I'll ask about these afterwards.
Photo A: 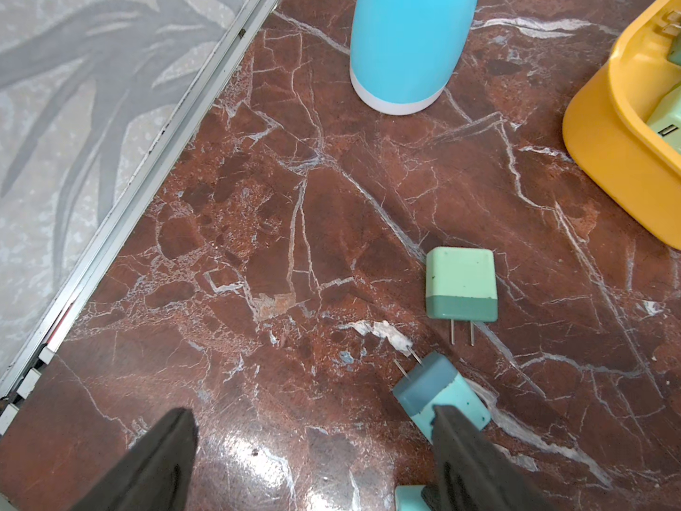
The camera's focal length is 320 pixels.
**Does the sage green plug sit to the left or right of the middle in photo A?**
right

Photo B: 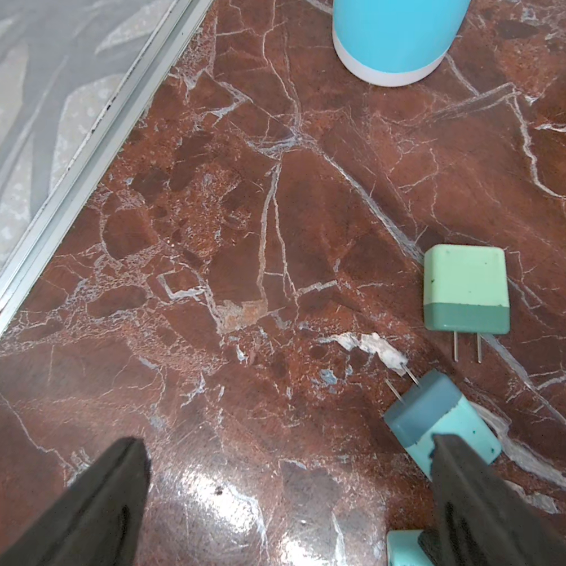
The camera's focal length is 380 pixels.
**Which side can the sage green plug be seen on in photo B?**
right

